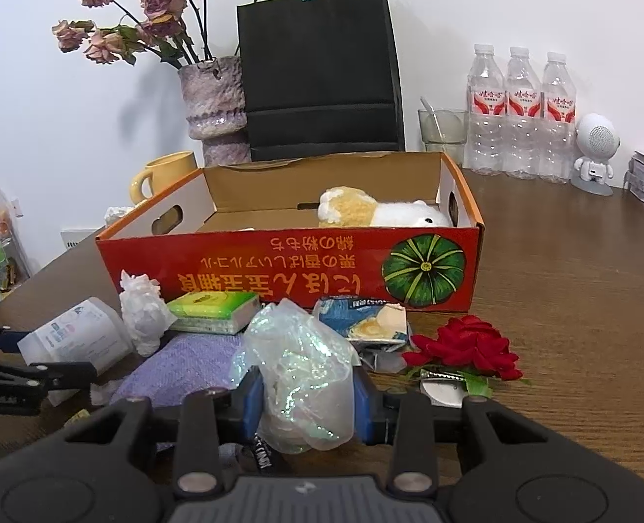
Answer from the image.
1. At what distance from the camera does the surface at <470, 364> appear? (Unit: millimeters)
Around 172 mm
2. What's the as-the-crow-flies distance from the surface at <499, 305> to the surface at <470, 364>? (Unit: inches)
Around 4.7 in
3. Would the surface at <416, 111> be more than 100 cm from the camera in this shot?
No
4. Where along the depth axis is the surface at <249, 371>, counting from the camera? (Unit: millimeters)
Around 123 mm
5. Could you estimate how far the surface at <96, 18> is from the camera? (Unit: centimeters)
Around 67.5 cm
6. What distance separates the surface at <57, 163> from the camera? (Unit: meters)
Around 1.002 m
